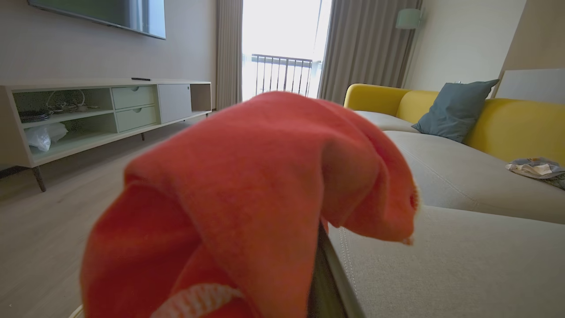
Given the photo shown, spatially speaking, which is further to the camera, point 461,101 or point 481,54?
point 481,54

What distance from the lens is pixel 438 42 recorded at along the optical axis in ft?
7.69

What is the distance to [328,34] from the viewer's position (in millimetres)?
3052

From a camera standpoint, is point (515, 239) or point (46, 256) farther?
point (46, 256)

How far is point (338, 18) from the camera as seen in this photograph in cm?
302.8

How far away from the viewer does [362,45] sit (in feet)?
10.06

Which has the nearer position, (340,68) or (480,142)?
(480,142)

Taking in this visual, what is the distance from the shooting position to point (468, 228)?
16.85 inches

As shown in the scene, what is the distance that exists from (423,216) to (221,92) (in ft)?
10.96

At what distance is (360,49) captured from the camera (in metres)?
3.09

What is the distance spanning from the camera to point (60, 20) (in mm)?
1229

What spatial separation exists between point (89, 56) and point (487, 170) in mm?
2282

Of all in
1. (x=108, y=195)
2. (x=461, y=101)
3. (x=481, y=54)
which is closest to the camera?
(x=108, y=195)

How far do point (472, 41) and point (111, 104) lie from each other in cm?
281.7

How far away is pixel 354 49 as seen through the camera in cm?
310.3

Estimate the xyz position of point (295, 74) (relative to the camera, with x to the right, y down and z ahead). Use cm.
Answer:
(21.9, -132.0, 345.0)

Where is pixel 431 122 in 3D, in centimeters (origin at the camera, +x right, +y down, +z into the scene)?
(102.3, -24.8, 148.4)

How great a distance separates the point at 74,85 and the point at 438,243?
5.288 ft

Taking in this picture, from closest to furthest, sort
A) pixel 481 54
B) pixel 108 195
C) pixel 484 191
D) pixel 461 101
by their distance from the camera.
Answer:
pixel 484 191, pixel 108 195, pixel 461 101, pixel 481 54

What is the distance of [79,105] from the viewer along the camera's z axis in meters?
1.17

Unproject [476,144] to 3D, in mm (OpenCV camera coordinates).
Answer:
(1119, -82, 1233)

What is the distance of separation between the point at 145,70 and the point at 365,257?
2289 mm

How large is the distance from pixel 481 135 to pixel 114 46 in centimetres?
252.9
